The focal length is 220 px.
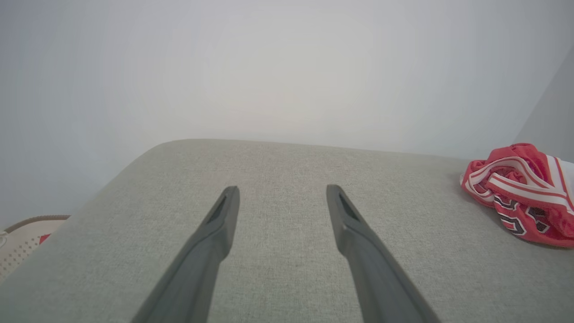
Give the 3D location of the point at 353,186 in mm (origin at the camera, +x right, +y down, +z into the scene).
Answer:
(106, 48, 339)

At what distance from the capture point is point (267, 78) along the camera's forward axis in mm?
557

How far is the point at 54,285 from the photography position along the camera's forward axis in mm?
206

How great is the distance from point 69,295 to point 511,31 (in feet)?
3.01

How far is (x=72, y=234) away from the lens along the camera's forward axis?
26.3 cm

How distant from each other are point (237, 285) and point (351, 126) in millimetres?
513

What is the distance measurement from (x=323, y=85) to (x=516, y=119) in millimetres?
585

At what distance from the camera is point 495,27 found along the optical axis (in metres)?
0.49

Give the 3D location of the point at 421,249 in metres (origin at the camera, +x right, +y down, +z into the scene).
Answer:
(0.158, 0.108, 0.248)

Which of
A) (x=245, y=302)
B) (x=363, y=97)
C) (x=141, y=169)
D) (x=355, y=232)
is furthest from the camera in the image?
(x=363, y=97)

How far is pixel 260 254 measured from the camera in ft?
0.78

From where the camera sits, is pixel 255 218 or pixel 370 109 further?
pixel 370 109

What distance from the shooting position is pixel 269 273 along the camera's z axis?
22.2 centimetres

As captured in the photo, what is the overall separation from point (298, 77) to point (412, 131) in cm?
36.2

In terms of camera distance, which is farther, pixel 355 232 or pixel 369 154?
pixel 369 154

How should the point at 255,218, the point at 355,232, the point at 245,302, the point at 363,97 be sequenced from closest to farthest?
1. the point at 355,232
2. the point at 245,302
3. the point at 255,218
4. the point at 363,97

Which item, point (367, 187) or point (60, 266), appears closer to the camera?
point (60, 266)

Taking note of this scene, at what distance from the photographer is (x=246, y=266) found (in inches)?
8.94

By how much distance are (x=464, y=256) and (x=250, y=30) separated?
560 mm

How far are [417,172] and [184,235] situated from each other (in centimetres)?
38.7

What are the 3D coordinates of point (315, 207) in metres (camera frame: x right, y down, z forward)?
(0.041, 0.071, 0.298)

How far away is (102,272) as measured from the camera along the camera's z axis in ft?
0.72

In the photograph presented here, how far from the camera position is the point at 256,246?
0.811 feet
